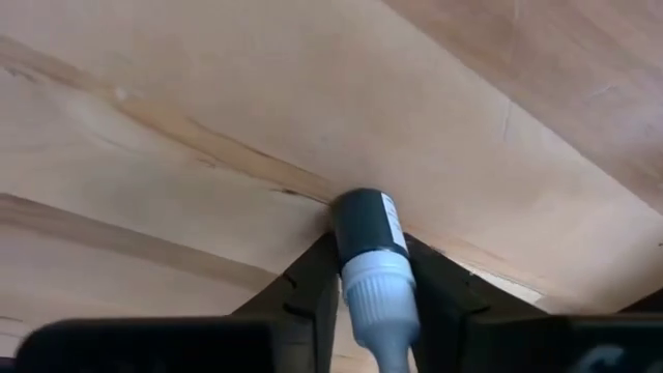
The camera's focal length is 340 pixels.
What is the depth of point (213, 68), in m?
0.07
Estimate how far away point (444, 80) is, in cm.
8.2
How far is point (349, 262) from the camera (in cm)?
8.1
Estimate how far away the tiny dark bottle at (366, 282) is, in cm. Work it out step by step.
True size ~ 1.7 cm
Edge pixels: (342, 286), (412, 276)
Size in pixels = sqrt((412 - 342)**2 + (286 - 276)**2) = 71 px
Distance = focal length * true size / size in pixels = 340 * 1.7 / 71 = 8.1 cm
